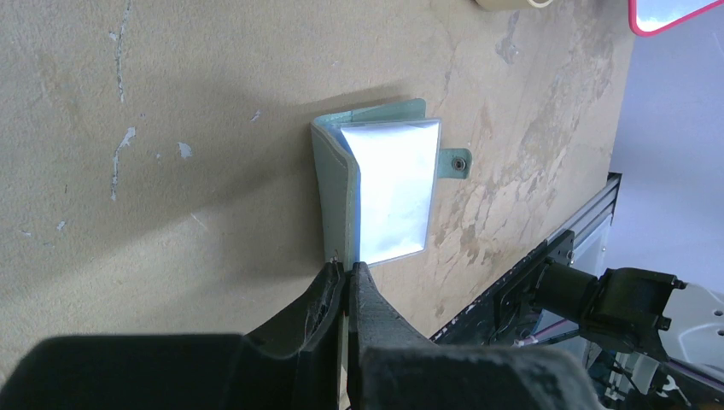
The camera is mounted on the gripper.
Can you see whether pixel (20, 220) or pixel (592, 71) is farther from the camera?
Answer:
pixel (592, 71)
For this photo, is pixel (236, 99) or pixel (286, 172) closer to the camera?
Answer:
pixel (236, 99)
the camera and pixel (651, 155) more than 10in apart? Return a boolean.
Answer:
true
Guess how far pixel (632, 257) is from the lens.
Answer:
approximately 26.1in
camera to pixel (127, 188) distance pls
Answer:
approximately 5.9in
